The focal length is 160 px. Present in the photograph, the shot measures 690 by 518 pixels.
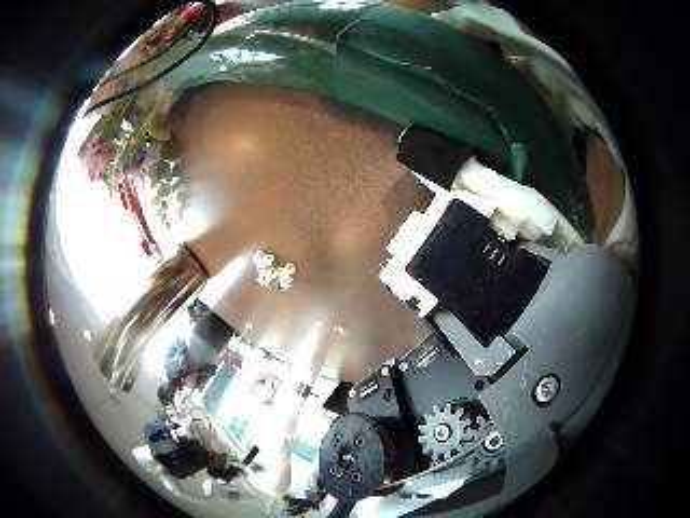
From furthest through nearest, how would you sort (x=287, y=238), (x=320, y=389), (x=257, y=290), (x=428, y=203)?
(x=320, y=389) > (x=257, y=290) > (x=287, y=238) > (x=428, y=203)

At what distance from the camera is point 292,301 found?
163 mm

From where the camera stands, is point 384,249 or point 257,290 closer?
point 384,249

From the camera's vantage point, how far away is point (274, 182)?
85 millimetres

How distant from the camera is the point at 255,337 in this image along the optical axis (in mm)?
407

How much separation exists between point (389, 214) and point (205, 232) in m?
0.192

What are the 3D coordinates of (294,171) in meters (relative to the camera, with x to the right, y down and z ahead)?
(-0.024, -0.043, 0.077)

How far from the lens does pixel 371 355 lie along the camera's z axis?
182mm

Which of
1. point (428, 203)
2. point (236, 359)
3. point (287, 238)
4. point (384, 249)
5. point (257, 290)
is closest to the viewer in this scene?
point (428, 203)

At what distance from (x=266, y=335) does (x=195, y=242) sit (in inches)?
9.71

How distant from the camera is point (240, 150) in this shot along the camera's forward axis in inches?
3.08

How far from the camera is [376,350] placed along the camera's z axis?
17.1 centimetres

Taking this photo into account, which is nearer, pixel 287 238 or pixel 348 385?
pixel 287 238

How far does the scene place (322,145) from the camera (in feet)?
0.213

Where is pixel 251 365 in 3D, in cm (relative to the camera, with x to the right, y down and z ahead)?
(-276.0, 346.5, 405.4)

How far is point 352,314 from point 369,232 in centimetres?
8.3

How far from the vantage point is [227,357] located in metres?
3.952

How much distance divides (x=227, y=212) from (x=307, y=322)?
0.478 feet

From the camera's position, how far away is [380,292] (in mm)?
109

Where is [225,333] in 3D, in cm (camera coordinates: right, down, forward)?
(-127.6, 87.8, 146.8)

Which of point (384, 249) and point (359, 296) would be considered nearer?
point (384, 249)

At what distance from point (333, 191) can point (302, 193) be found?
0.018 m
